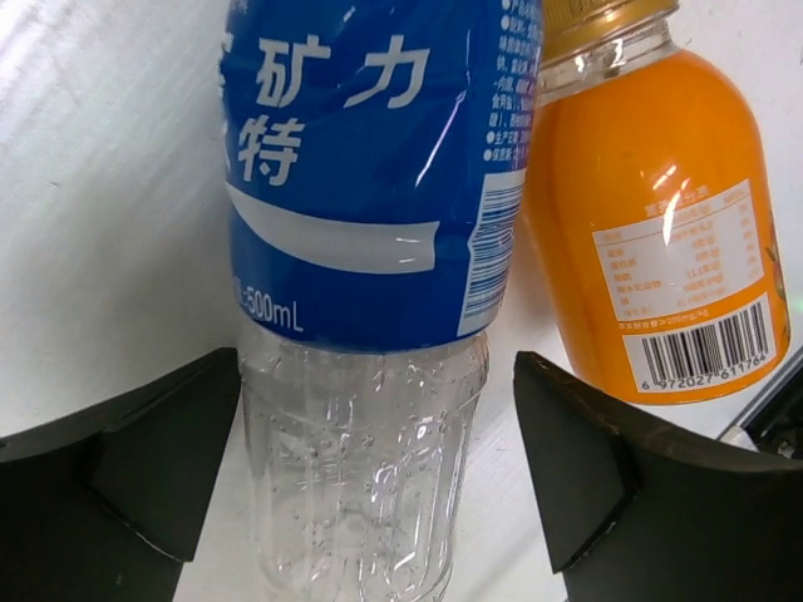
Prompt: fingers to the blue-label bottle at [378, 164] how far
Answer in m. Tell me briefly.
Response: Around 0.079 metres to the blue-label bottle at [378, 164].

